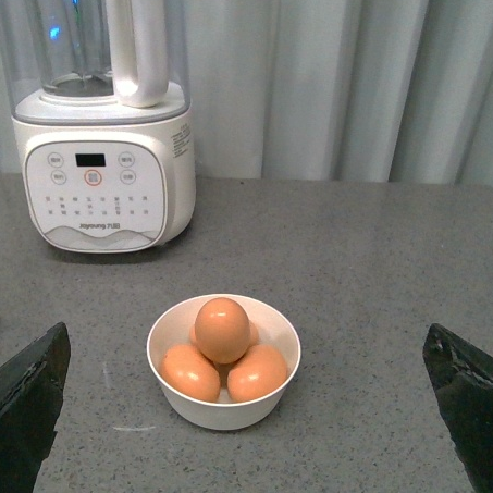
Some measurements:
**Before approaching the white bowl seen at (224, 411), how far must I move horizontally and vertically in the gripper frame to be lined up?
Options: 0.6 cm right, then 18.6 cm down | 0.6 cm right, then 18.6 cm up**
0.6 cm right, then 18.6 cm down

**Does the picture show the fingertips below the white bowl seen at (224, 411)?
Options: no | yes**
no

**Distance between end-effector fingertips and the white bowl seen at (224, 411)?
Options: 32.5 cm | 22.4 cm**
22.4 cm

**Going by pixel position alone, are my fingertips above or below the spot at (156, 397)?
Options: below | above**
above

